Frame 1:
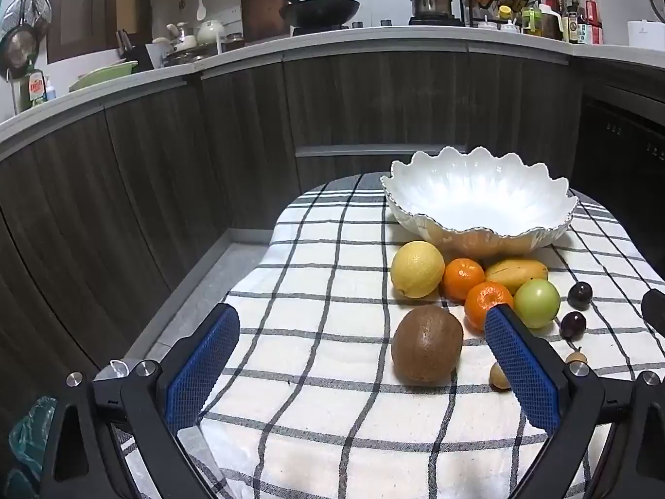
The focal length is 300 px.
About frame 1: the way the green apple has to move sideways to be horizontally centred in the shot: left.
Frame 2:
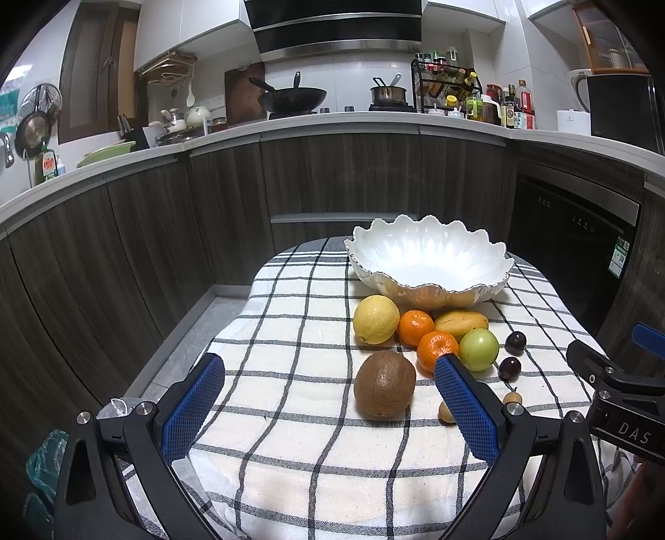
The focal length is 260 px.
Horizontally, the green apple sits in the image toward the right.
